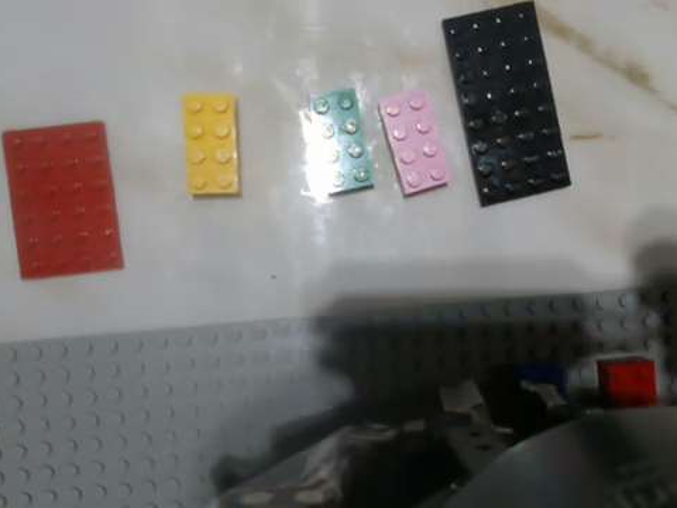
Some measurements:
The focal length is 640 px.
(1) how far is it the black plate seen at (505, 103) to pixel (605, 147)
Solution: 4.0 centimetres.
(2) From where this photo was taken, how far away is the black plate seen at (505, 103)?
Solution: 21.4 centimetres.
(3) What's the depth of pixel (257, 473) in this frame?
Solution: 21.9 centimetres.
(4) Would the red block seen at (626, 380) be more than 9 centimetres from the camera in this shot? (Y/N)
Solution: Y.
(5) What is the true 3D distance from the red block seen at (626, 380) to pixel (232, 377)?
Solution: 13.3 centimetres.
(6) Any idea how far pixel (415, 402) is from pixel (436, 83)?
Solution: 11.0 centimetres.
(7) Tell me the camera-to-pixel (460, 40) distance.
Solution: 21.4 centimetres.
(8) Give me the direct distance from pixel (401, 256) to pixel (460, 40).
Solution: 7.5 centimetres.
